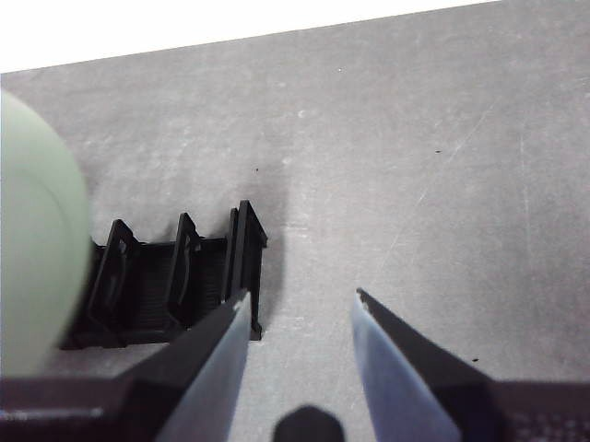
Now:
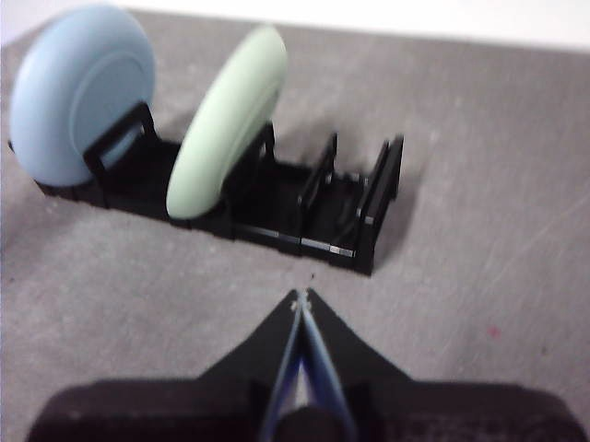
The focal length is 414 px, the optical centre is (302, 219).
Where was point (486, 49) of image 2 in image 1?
[316, 39]
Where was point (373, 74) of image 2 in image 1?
[216, 101]
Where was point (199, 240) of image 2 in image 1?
[93, 357]
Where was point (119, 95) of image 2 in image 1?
out of view
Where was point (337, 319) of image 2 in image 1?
on the gripper
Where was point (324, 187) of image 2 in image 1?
[196, 257]
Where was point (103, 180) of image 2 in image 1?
out of view
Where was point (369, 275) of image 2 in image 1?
[259, 340]
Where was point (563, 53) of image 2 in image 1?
[387, 24]
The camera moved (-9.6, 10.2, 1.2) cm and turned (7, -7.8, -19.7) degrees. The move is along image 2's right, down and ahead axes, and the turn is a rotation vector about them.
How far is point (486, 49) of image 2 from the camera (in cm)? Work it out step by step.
Same point in image 1: (316, 39)
Lens distortion: small
Corrected for the turn = (316, 39) rotated by (-7, 7.8, 19.7) degrees = (421, 116)
Parallax in y = 116 − 49 = 67 px
Pixels from centre = 116 − 219 = -103 px
Depth = (focal length × move down − pixels from centre × move ahead) ÷ parallax = (414 × 10.2 − (-103) × 1.2) ÷ 67 = (4222.8 − (-123.6)) ÷ 67 = 4346.4 ÷ 67 = 64.9 cm
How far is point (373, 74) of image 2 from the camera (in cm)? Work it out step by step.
Same point in image 1: (216, 101)
Lens distortion: small
Corrected for the turn = (216, 101) rotated by (-7, 7.8, 19.7) degrees = (308, 143)
Parallax in y = 143 − 74 = 69 px
Pixels from centre = 143 − 219 = -76 px
Depth = (focal length × move down − pixels from centre × move ahead) ÷ parallax = (414 × 10.2 − (-76) × 1.2) ÷ 69 = (4222.8 − (-91.2)) ÷ 69 = 4314 ÷ 69 = 62.5 cm
